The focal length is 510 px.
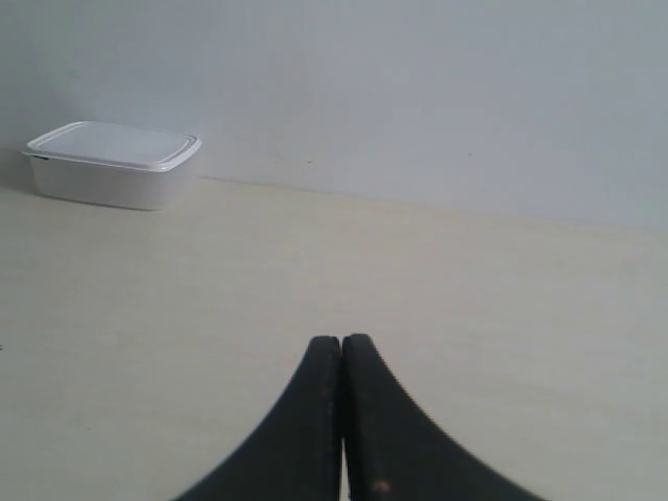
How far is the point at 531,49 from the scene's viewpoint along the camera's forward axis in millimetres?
585

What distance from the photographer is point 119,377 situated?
1.261ft

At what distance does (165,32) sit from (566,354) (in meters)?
0.585

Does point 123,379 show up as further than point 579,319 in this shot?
No

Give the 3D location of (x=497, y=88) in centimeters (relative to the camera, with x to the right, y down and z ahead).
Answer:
(19.5, -16.8, 61.3)

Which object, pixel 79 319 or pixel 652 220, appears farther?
pixel 652 220

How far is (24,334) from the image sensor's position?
417 mm

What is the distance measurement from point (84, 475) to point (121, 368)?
91 millimetres

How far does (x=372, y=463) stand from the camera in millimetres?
69

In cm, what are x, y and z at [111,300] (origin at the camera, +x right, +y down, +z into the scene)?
(-20.0, 6.3, 46.8)

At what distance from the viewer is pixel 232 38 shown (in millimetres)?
645

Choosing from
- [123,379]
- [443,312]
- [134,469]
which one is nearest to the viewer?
[134,469]

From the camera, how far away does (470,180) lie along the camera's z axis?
67.7 cm

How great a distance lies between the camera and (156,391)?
1.230 feet

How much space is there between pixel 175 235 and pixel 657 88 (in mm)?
567

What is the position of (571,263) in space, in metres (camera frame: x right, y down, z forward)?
(0.271, 0.038, 0.588)

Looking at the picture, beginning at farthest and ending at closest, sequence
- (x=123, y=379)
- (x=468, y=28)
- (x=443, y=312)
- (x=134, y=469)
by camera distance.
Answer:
(x=468, y=28)
(x=443, y=312)
(x=123, y=379)
(x=134, y=469)

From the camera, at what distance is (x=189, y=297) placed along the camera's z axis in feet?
1.571

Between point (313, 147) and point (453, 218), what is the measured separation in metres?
0.209

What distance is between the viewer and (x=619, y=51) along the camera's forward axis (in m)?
0.572

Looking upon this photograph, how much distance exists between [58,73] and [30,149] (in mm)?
145

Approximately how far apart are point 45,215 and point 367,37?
0.431m
